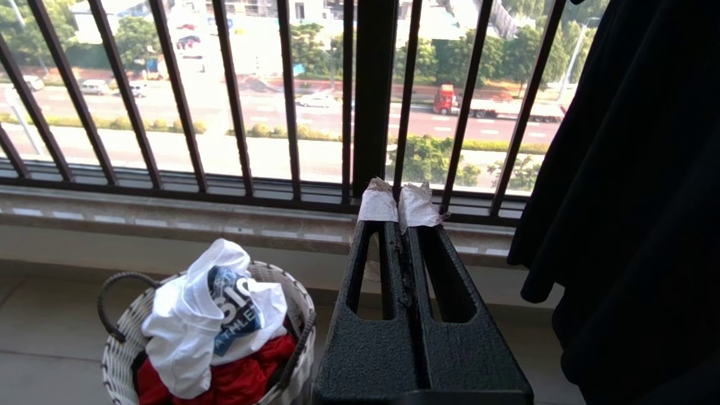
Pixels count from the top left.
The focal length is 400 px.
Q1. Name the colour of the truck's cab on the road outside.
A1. Red

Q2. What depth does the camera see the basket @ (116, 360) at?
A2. In camera coordinates, the basket @ (116, 360) has a depth of 73.8cm.

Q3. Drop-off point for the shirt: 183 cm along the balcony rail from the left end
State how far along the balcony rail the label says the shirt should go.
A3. The label says the shirt should go 183 cm along the rail from the left end.

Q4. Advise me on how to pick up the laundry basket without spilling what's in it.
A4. Hold it by both side handles and lift it slowly while keeping it level.

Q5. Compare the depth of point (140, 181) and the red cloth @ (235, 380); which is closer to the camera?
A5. When point (140, 181) and the red cloth @ (235, 380) are compared by distance to the camera, the closer is the red cloth @ (235, 380).

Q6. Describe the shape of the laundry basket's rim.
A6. Round

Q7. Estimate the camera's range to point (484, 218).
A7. The distance between the lens and point (484, 218) is 102.4cm.

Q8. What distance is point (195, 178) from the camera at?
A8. Point (195, 178) sits 104.8cm from the camera.

